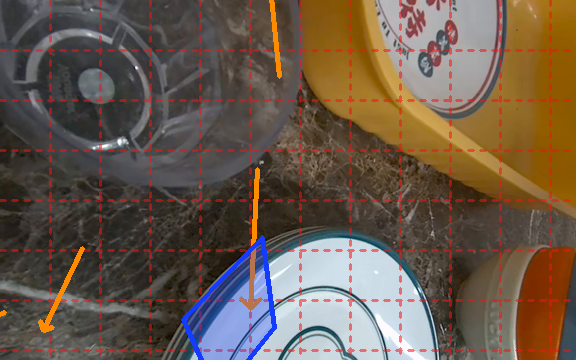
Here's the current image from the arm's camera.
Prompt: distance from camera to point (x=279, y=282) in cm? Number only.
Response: 18.9

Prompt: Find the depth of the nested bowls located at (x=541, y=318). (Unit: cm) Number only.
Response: 25.3

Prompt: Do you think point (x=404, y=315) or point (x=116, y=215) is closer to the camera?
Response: point (x=116, y=215)

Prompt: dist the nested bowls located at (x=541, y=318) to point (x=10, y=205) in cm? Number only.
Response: 31.2

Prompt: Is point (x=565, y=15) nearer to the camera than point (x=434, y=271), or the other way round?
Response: point (x=434, y=271)

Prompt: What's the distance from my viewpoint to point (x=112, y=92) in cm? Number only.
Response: 17.5

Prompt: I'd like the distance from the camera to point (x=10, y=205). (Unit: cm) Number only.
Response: 15.0

